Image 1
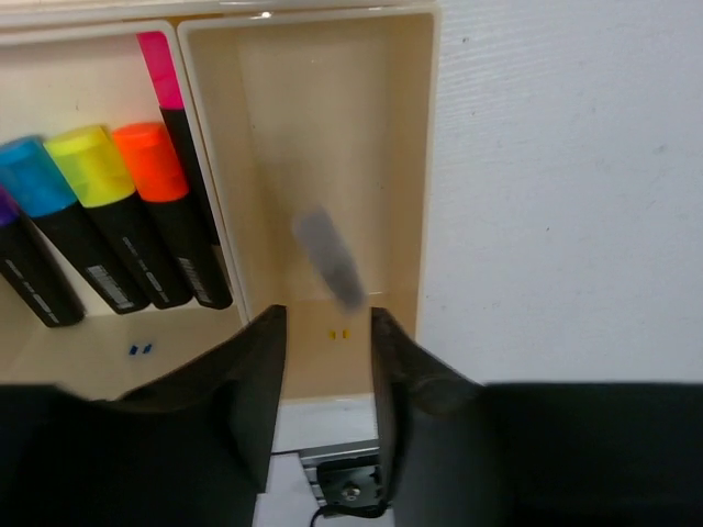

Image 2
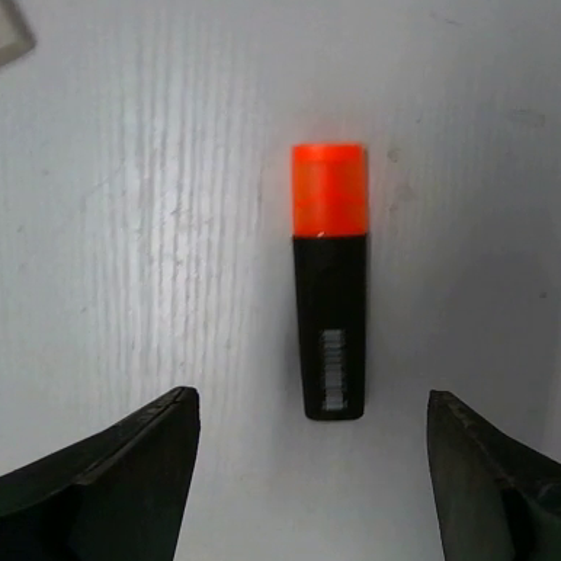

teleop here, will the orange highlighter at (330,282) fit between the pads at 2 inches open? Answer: Yes.
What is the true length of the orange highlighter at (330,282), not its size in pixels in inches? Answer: 4.1 inches.
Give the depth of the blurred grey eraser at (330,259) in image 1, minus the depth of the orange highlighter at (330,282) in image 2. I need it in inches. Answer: 1.6 inches.
